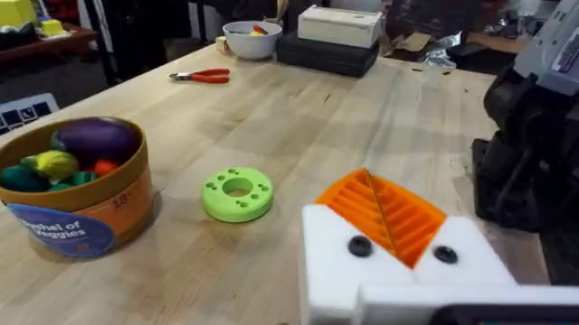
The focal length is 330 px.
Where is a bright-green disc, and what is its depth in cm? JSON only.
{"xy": [238, 189], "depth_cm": 42.8}
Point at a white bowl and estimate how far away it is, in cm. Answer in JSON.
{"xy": [251, 48], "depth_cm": 81.5}
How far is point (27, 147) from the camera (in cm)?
34.7
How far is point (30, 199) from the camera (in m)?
0.274
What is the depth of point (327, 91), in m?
0.716
